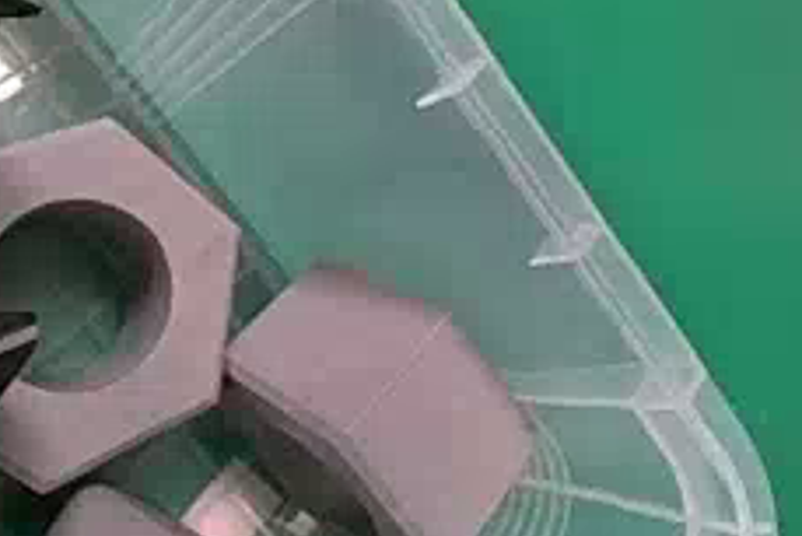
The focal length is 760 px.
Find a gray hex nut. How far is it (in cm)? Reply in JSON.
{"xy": [372, 401], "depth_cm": 18.9}
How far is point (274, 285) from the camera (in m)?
0.281
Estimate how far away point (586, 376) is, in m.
0.199
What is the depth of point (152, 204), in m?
0.211
